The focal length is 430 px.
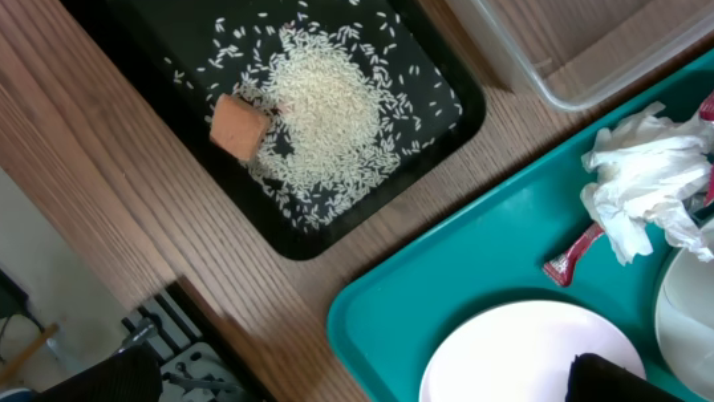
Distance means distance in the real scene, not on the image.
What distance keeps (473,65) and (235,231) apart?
9.16 inches

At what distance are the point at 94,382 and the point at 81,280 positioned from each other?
1.49m

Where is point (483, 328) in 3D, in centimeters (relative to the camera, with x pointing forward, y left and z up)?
(35.7, -10.7, -10.7)

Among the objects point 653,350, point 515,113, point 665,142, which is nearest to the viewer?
point 665,142

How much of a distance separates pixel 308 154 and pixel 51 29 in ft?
0.74

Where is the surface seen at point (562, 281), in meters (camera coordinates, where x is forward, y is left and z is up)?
(0.326, -0.158, -0.062)

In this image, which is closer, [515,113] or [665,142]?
[665,142]

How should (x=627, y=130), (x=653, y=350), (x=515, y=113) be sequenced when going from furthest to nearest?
(x=653, y=350)
(x=515, y=113)
(x=627, y=130)

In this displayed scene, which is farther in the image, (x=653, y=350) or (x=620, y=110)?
(x=653, y=350)

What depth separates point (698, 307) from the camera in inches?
12.07

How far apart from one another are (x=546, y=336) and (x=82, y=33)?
0.45m

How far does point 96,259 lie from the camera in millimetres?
383

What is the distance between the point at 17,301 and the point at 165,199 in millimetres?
1341

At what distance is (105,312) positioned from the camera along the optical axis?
1.33m

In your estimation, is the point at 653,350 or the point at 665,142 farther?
the point at 653,350

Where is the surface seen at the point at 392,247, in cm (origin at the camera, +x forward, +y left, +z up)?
(35.9, -2.9, -3.9)

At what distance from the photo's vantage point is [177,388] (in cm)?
36.9

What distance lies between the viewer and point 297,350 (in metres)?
0.39

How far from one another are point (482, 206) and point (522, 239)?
0.04 m

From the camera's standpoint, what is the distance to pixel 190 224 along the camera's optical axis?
1.212 feet

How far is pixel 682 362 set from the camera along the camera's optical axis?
345 mm

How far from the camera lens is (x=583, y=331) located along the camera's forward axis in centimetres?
35.0

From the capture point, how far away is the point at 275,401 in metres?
0.40
